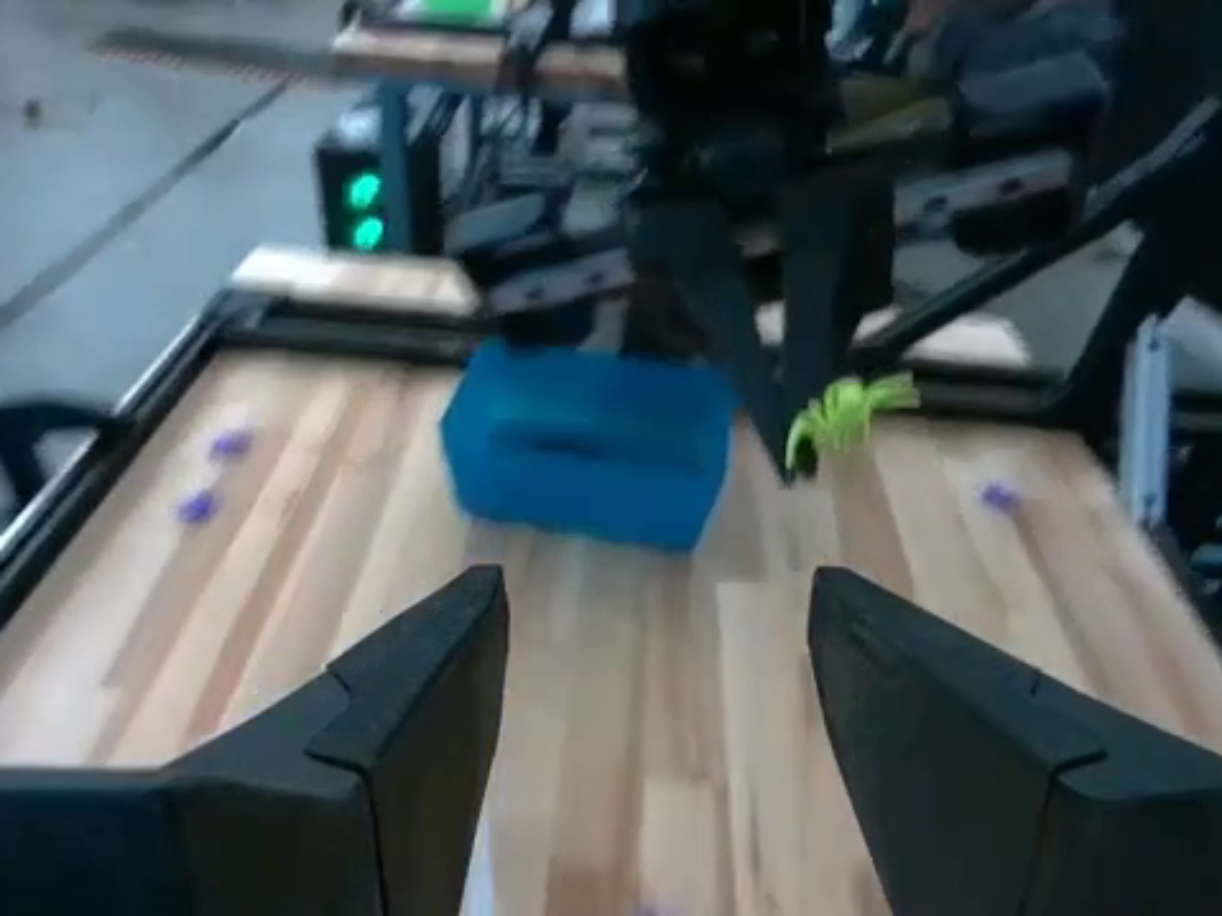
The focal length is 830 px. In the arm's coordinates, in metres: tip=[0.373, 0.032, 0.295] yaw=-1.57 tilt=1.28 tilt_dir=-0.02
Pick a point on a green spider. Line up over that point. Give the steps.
Green spider: pixel (832, 422)
Spot straight below the gripper: below the picture
Gap right in the picture ~ 0.050 m
Gap up in the picture ~ 0.091 m
Picture right, in the arm's axes = (cos(yaw), sin(yaw)) = (cos(-1.57), sin(-1.57)) = (0.001, -1.000)
Picture up, in the arm's axes = (-sin(yaw), cos(yaw)) = (1.000, 0.001)
Move = gap right * picture right + gap up * picture up = 0.050 * (0.001, -1.000) + 0.091 * (1.000, 0.001) = (0.091, -0.050) m
Goal = tip + move = (0.373, 0.032) + (0.091, -0.050) = (0.464, -0.018) m
Length of the move = sqrt(0.091**2 + (-0.050)**2) = 0.104 m
Lined up before the move (within 0.02 m)? 0.104 >= 0.02, so no
